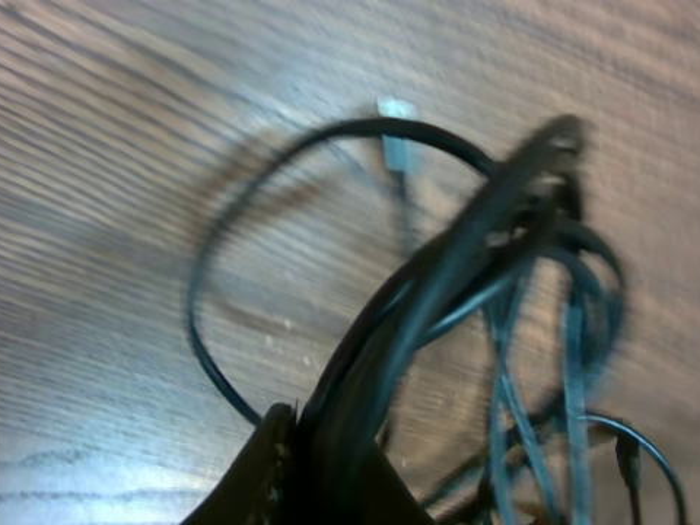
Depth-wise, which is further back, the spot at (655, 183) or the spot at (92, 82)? the spot at (655, 183)
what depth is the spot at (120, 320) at 18.3 centimetres
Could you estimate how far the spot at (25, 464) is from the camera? 18.3 centimetres
